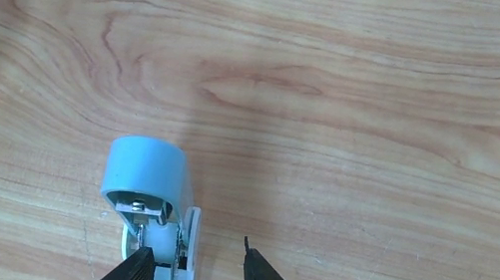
I'm aiming for the blue stapler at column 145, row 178: left or right from here? Tell me briefly. Easy: left.
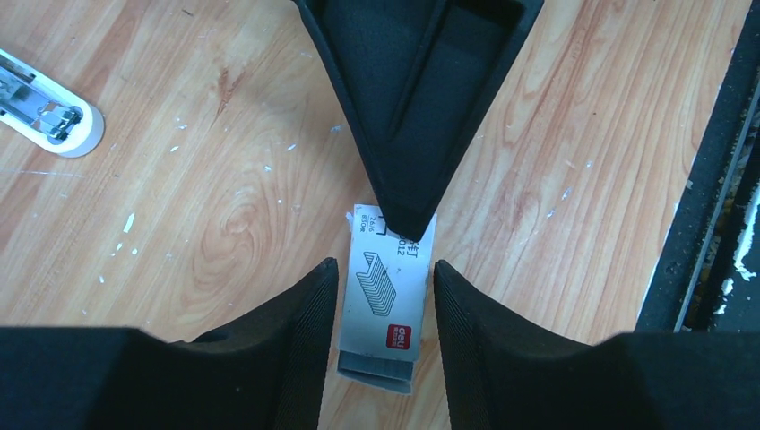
I'm aiming for the black base rail: left or right from here? Tell me briefly. Easy: right.
